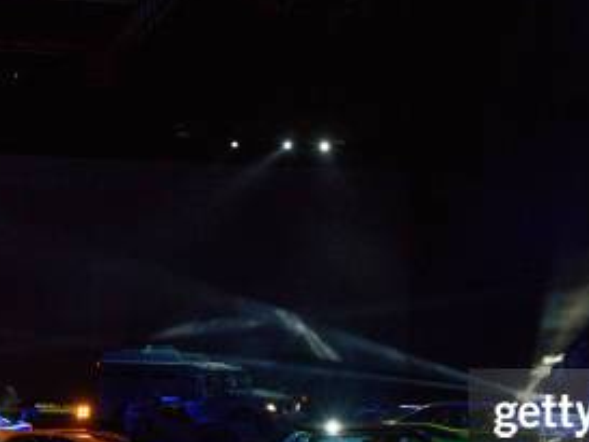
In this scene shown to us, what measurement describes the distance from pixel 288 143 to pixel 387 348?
6.89 meters

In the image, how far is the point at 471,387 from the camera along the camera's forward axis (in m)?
33.6

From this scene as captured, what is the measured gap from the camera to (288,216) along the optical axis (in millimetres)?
33717

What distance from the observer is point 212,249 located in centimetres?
3332

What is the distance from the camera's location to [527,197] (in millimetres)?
29913

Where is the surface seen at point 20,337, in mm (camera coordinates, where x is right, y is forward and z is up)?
(-7154, 32796, -3056)

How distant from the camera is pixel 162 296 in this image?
3319 cm

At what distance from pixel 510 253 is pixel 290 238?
20.1ft

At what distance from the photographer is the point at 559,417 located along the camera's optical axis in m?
21.2

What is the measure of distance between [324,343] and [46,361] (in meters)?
7.51

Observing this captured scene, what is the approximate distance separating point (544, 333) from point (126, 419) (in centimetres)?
1085

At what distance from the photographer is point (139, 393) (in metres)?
30.7

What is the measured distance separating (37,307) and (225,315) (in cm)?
489

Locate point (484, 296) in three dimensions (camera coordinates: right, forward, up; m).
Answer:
(5.01, 32.66, -1.99)

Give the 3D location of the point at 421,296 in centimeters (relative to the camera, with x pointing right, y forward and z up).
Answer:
(353, 3435, -209)

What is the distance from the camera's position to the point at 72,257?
32719 millimetres

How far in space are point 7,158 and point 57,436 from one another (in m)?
16.5

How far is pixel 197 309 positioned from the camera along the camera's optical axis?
33288 mm
